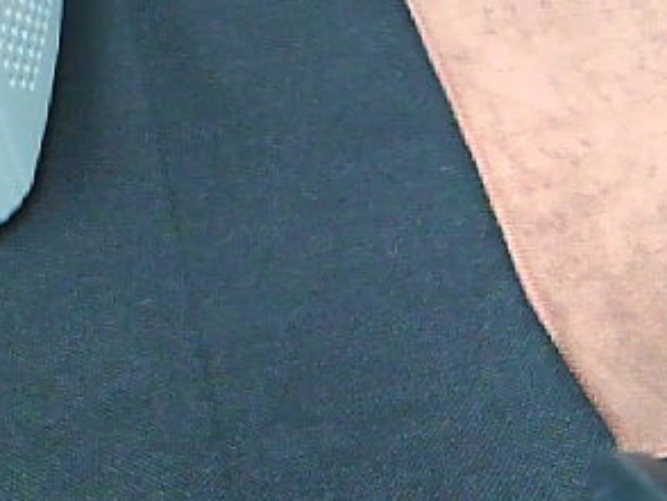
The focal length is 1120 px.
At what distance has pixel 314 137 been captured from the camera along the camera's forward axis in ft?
1.632

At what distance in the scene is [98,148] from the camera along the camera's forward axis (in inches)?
19.63

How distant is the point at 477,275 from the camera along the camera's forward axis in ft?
1.464

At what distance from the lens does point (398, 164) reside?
0.485 metres

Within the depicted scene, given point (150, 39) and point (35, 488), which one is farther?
point (150, 39)

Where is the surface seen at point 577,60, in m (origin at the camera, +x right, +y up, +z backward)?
(0.110, 0.087, -0.519)

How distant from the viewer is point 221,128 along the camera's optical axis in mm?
503

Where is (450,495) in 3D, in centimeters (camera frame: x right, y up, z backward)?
(4.0, -8.4, -38.7)

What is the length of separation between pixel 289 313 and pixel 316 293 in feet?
0.047

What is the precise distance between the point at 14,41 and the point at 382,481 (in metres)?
0.226

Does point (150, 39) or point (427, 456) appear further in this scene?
point (150, 39)

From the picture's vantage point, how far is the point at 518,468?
392mm

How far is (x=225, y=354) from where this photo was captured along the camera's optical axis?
16.80 inches

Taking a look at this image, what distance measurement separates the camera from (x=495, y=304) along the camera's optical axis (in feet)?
1.434

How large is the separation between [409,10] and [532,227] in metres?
0.145

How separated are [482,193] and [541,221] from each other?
0.028m

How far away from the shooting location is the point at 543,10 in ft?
1.778

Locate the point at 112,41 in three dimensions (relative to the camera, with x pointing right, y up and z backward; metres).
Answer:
(-0.109, 0.103, -0.543)

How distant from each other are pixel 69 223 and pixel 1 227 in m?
0.030

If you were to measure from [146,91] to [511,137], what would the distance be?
6.65 inches
